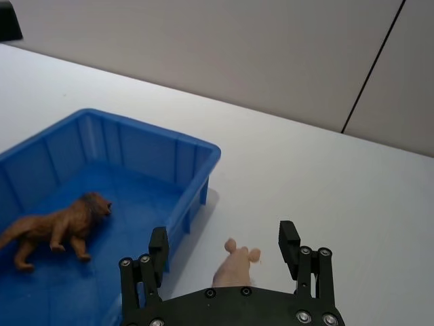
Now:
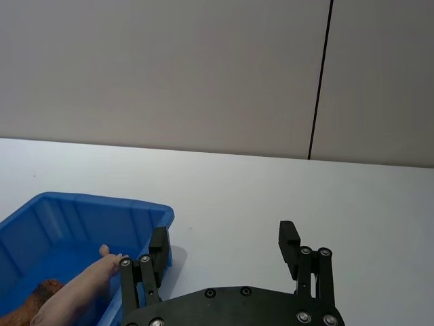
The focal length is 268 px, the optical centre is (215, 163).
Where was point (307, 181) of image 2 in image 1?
[339, 153]
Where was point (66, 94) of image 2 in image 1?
[105, 14]
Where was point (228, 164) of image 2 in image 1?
[262, 122]
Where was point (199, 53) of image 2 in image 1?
out of view
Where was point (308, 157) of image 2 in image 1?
[342, 131]
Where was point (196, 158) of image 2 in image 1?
[230, 109]
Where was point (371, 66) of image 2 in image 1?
out of view
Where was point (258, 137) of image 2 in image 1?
[296, 100]
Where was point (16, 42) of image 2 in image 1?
out of view
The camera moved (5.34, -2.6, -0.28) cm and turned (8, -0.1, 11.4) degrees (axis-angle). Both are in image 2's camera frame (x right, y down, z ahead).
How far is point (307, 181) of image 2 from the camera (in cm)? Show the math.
Match in image 1: (339, 153)
Lens distortion: small
With the camera's turn undone = (339, 153) rotated by (-8, 0.1, -11.4) degrees = (339, 166)
Parallax in x = 339 - 307 = 32 px
Pixels from centre = 339 - 215 = 124 px
Depth = (focal length * move right - pixels from centre * move ahead) / parallax = (268 * 5.34 - 124 * (-0.28)) / 32 = (1431.12 - (-34.72)) / 32 = 1465.84 / 32 = 45.8 cm
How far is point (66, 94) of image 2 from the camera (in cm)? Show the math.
Match in image 1: (105, 14)
Lens distortion: small
With the camera's turn undone = (105, 14) rotated by (-8, 0.1, -11.4) degrees = (90, 82)
Parallax in x = 90 - 66 = 24 px
Pixels from centre = 90 - 215 = -125 px
Depth = (focal length * move right - pixels from centre * move ahead) / parallax = (268 * 5.34 - (-125) * (-0.28)) / 24 = (1431.12 - 35) / 24 = 1396.12 / 24 = 58.2 cm
